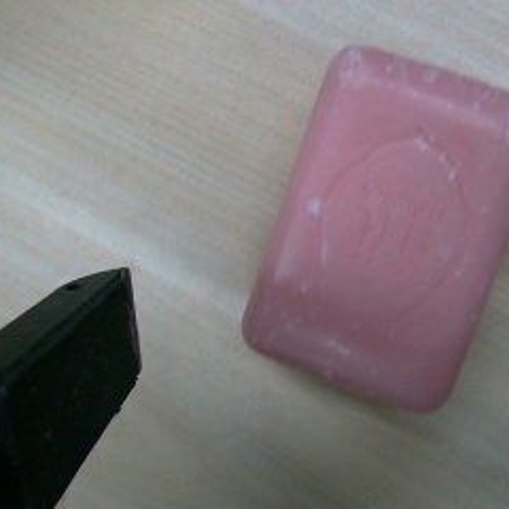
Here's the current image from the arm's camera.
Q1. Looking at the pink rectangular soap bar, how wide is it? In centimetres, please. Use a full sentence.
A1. The estimated width of the pink rectangular soap bar is 4.9cm.

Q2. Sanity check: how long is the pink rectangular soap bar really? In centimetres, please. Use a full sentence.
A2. Measured along its longest side, the pink rectangular soap bar is about 7.4cm.

